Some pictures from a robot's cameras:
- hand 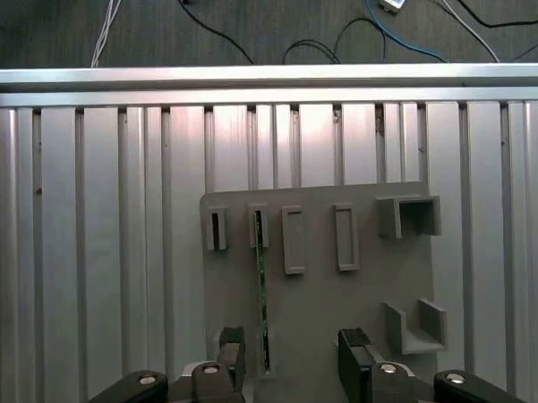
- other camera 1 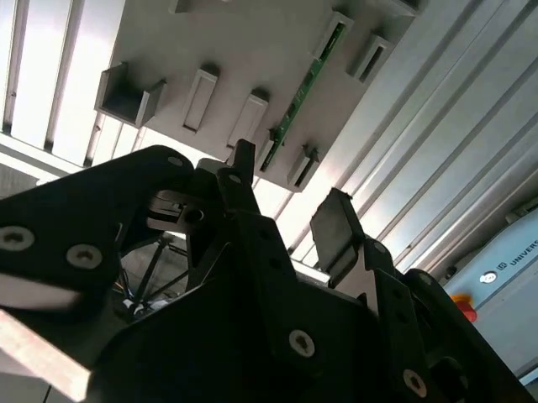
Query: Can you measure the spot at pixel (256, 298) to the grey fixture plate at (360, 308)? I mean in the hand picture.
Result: Roughly 9.4 cm.
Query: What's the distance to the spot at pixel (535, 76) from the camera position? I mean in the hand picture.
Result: Roughly 33.2 cm from the viewpoint.
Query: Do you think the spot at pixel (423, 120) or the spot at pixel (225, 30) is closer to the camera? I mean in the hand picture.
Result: The spot at pixel (423, 120) is in front.
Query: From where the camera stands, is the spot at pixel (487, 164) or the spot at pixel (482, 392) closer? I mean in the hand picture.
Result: The spot at pixel (482, 392) is nearer.
